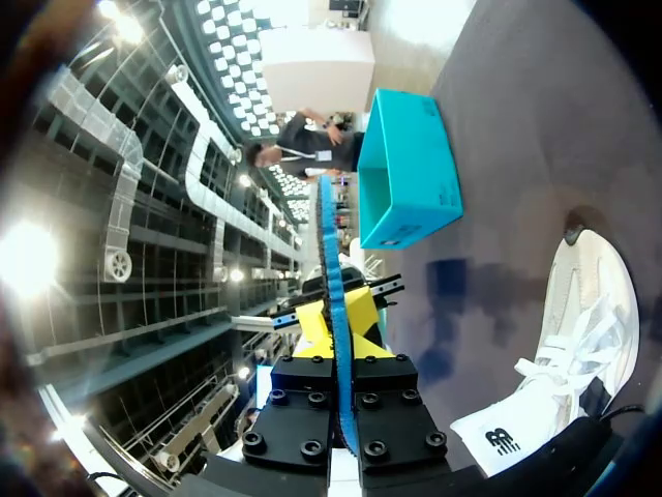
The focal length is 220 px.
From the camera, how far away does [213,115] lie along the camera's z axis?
15.316ft

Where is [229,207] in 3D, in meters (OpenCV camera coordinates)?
(-3.598, -1.453, 5.950)

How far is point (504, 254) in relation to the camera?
0.795 ft

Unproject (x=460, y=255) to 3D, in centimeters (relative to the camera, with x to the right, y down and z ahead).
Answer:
(21.2, 0.1, 36.0)

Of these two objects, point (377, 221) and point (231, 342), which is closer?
point (377, 221)

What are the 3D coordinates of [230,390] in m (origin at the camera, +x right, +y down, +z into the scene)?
(-3.895, 4.603, 5.540)

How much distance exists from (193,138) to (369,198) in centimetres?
575.1

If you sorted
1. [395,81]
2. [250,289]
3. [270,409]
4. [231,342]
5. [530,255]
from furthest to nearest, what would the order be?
[250,289] > [231,342] > [395,81] > [530,255] > [270,409]

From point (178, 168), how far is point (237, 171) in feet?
8.796

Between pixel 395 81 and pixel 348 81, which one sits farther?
pixel 348 81

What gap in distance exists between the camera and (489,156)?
25.2 centimetres

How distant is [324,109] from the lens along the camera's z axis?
5.527 metres

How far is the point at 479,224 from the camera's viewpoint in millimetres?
300

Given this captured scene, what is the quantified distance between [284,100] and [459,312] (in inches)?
269.68

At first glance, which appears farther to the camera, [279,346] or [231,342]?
[279,346]

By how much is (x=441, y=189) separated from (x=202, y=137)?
20.480 feet

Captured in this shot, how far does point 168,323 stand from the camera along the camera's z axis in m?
3.893

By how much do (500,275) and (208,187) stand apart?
6.834 m

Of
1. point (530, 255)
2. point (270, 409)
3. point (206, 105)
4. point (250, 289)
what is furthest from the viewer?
point (250, 289)

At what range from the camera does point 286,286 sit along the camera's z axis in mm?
8106

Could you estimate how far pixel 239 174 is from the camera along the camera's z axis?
6548 millimetres

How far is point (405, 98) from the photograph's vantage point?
376mm

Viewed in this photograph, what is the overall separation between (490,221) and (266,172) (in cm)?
803.2
